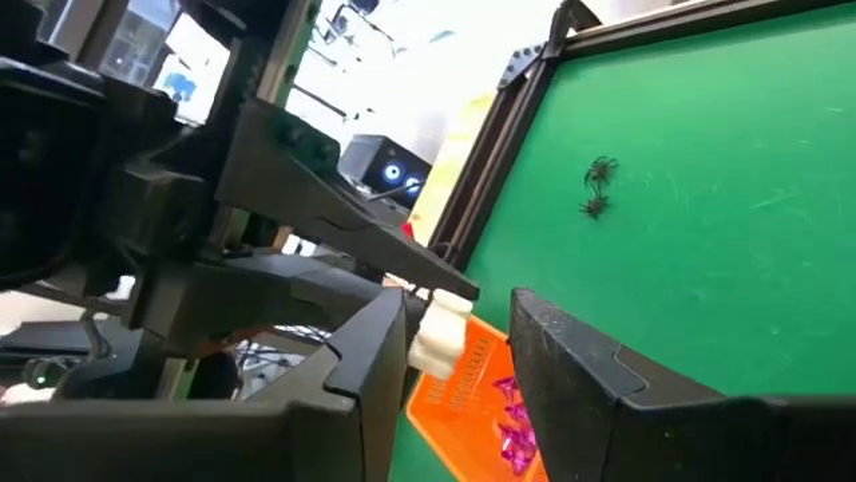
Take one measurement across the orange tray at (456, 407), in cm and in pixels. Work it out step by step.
Actual span ≈ 8.4 cm
Opposite edges: (414, 426), (504, 400)
Apparent span = √((504 − 414)² + (426 − 400)²) = 94 px
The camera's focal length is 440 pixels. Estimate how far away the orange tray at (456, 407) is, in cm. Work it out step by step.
Distance = focal length × actual span / apparent span = 440 × 8.4 / 94 = 39.3 cm
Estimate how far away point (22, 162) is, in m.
0.093
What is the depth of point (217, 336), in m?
0.126
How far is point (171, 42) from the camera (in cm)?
246.9
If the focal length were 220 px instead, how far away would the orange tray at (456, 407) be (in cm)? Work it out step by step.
Distance = focal length × actual span / apparent span = 220 × 8.4 / 94 = 19.7 cm
